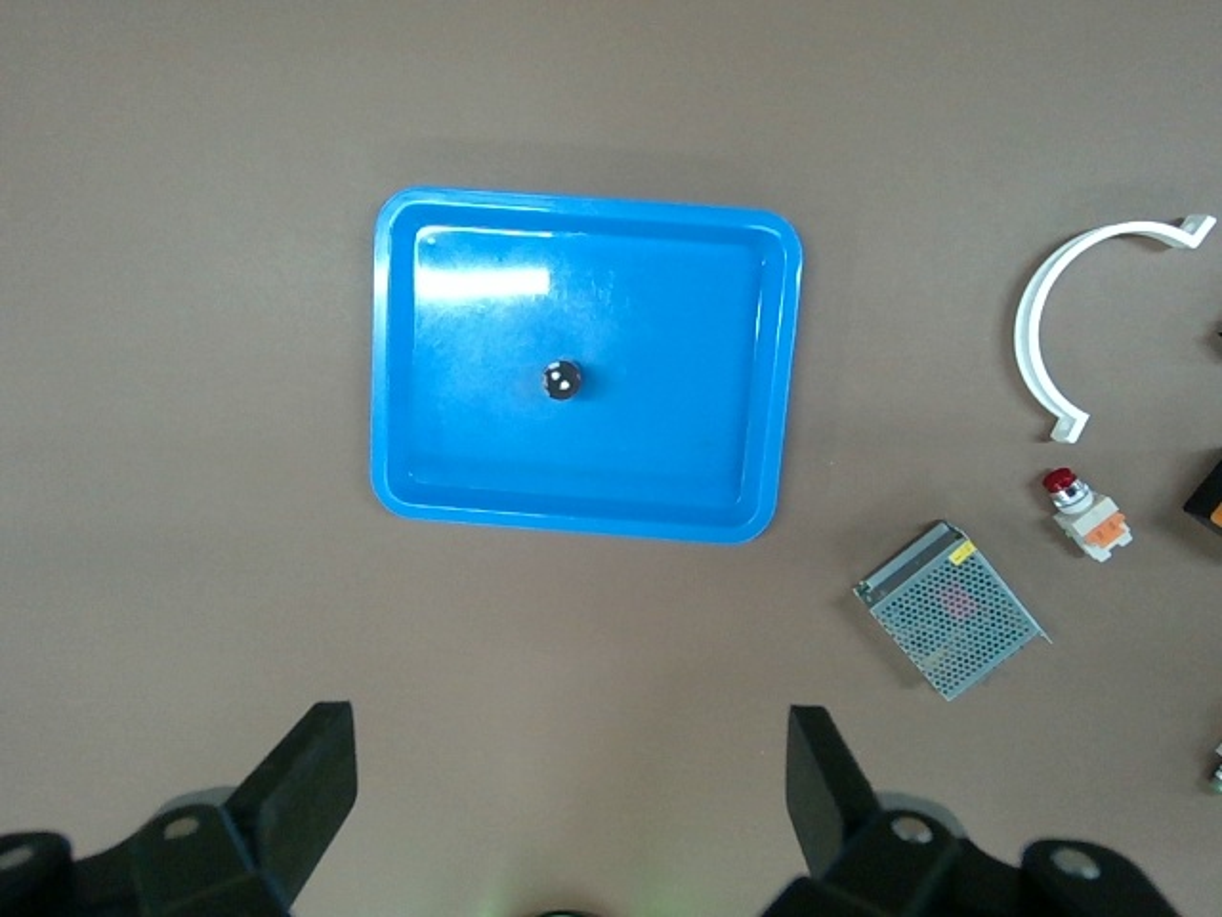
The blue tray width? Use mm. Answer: 332
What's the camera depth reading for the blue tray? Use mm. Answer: 607
